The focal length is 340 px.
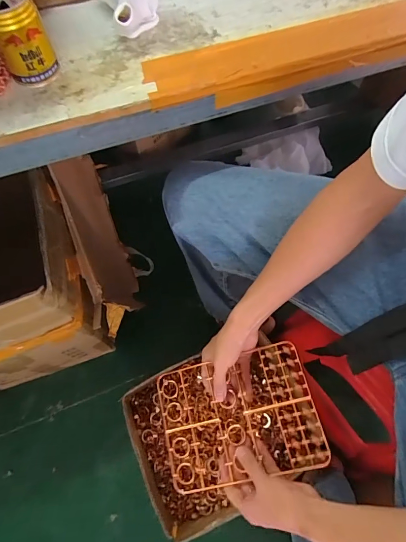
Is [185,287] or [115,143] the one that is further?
[185,287]

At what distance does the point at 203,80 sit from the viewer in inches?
16.92

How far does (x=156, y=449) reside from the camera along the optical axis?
75.4 centimetres

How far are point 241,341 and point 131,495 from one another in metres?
0.619

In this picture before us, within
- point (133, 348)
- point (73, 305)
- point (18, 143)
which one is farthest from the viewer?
point (133, 348)

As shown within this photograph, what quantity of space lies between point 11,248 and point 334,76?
27.98 inches

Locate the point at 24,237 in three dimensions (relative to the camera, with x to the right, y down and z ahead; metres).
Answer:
(-0.392, -0.075, 0.732)

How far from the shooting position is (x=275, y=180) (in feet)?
1.567

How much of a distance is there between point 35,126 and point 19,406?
31.01 inches

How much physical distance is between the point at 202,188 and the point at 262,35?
9.11 inches

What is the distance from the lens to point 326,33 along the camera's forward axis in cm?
46.8

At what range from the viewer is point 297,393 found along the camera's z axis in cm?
49.6

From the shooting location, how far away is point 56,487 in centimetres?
85.1

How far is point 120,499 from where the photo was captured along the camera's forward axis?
84.9 cm

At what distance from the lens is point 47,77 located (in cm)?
42.7

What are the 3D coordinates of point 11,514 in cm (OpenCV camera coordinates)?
(-45.7, 57.6, 82.8)

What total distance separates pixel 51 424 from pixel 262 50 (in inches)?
38.10

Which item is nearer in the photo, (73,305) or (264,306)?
(264,306)

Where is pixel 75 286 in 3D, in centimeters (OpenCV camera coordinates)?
(-25.7, 3.0, 67.5)

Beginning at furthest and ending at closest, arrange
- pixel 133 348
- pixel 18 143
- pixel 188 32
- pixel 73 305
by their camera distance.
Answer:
pixel 133 348
pixel 73 305
pixel 188 32
pixel 18 143

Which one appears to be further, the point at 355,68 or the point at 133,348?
the point at 133,348

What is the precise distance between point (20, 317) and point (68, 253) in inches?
6.18

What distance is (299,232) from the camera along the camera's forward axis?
16.28 inches
